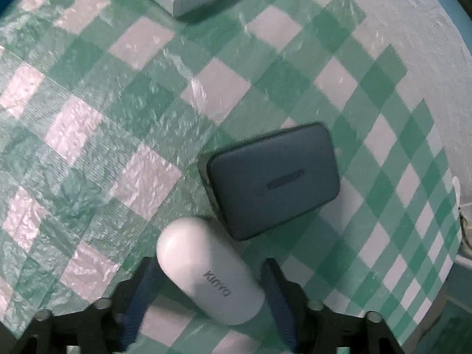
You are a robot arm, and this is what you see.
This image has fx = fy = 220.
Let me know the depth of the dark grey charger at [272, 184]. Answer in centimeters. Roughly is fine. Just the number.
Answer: 9
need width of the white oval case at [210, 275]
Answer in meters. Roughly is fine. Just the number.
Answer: 0.03
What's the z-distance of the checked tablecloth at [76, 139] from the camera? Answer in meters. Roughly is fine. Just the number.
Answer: 0.11
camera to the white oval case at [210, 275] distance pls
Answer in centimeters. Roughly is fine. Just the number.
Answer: 10
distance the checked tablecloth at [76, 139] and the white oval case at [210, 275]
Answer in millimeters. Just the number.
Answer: 108
